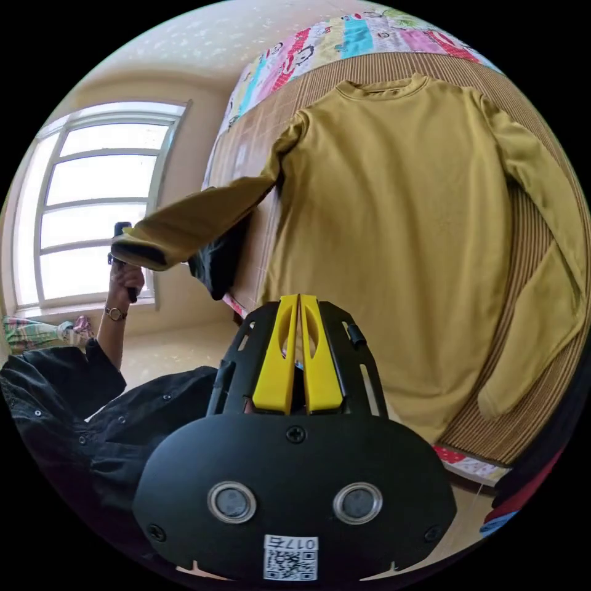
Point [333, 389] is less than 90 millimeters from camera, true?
yes
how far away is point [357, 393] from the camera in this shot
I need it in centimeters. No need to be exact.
6 centimeters
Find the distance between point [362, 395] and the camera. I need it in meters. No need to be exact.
0.06 meters
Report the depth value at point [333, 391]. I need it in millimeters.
63 millimeters
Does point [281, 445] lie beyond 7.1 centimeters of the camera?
no
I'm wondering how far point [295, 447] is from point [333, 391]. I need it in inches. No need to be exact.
1 inch
